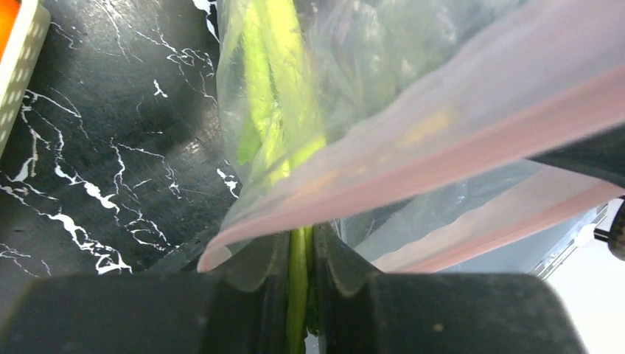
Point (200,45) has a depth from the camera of 27.0 cm.
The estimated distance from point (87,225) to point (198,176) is 10.1 cm.
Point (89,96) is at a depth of 24.5 cm.
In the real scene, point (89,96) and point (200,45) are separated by 9.7 cm, point to point.
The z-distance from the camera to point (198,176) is 30.2 cm.
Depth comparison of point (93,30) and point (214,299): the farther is point (93,30).
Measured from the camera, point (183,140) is 28.7 cm away.
